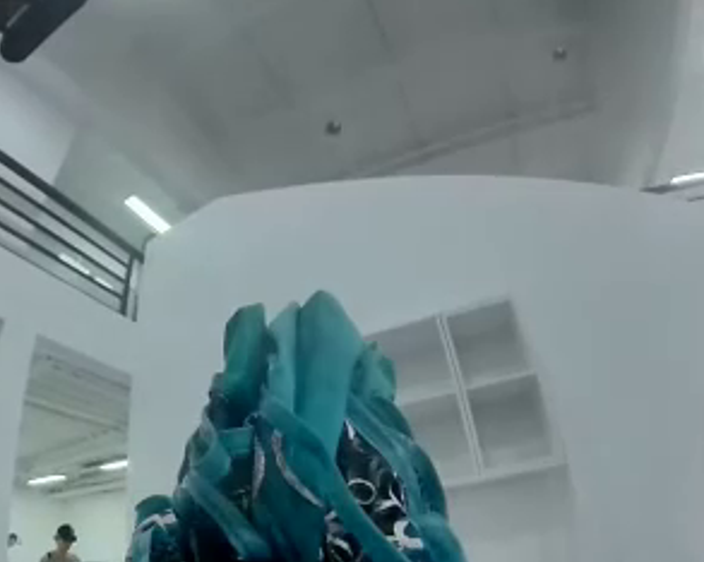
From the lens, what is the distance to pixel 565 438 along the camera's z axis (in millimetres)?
1107

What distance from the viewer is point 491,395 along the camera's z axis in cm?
137.1

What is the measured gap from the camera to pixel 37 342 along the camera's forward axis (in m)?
1.74

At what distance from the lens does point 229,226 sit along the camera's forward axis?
9.020 ft

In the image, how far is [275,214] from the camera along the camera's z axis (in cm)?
260.8

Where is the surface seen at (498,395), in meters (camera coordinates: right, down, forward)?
(0.593, 0.419, 1.384)

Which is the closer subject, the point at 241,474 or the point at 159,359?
the point at 241,474

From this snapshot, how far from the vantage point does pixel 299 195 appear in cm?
264.3

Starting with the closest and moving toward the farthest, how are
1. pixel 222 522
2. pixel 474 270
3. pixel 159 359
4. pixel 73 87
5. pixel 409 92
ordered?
pixel 222 522 < pixel 474 270 < pixel 159 359 < pixel 73 87 < pixel 409 92

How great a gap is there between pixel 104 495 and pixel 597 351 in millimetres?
5364

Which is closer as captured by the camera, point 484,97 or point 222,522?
point 222,522

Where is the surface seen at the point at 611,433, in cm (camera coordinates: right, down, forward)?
(100.7, 49.2, 119.3)

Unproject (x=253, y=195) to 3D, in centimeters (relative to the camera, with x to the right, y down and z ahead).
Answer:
(-74.4, -69.1, 287.7)

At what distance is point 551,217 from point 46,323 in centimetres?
292.9

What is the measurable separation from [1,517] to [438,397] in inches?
86.24

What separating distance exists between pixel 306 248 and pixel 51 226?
2.15 meters

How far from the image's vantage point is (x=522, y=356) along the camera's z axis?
1389 mm

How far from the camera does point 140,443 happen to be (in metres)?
1.95

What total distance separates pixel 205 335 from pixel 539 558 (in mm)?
2149

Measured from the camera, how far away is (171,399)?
2.03m

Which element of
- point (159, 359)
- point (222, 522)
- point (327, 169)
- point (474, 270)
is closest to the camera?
point (222, 522)

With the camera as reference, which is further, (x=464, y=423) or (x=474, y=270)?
(x=474, y=270)

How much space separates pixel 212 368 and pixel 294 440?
2160 millimetres
